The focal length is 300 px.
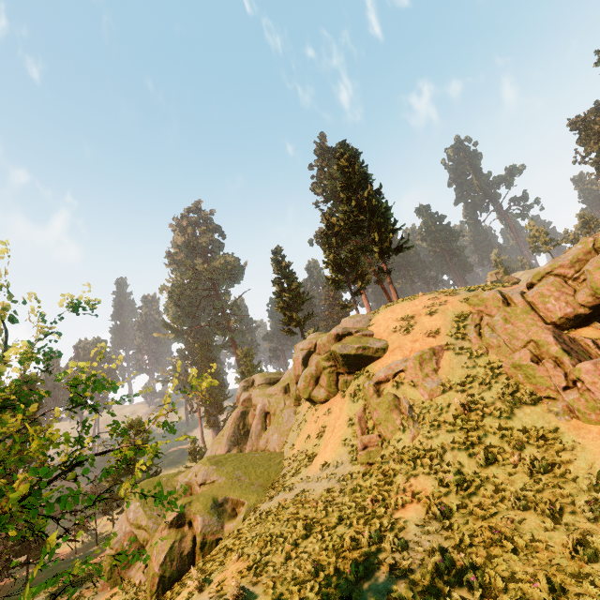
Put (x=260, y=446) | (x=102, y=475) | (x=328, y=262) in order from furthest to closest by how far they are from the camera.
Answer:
(x=328, y=262) > (x=260, y=446) > (x=102, y=475)

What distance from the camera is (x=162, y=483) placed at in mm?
22906

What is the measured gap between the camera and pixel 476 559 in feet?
24.2

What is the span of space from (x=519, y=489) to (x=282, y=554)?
25.2ft

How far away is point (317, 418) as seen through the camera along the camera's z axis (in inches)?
760

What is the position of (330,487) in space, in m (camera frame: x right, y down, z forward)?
(1.33, 8.18, 13.06)

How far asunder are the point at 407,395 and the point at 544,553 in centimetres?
740

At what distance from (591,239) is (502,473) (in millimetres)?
10824

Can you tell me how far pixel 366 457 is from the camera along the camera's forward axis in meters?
13.2

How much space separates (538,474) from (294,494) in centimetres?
1004

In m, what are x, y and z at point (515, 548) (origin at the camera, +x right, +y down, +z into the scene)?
(5.27, 6.09, 7.34)

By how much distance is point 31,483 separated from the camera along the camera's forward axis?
324 cm

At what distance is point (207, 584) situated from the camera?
10.9m

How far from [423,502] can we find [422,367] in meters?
6.02

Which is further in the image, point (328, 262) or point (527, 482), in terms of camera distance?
point (328, 262)

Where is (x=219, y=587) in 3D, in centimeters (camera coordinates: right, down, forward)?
(-268, 959, 1002)

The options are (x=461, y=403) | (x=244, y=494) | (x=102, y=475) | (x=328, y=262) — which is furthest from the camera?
(x=328, y=262)

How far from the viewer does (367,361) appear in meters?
17.2

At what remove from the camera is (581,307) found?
1203 cm

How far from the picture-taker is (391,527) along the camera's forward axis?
959 cm

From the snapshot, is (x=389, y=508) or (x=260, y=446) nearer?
(x=389, y=508)

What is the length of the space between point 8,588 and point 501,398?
1831 inches

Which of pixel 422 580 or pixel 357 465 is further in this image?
pixel 357 465
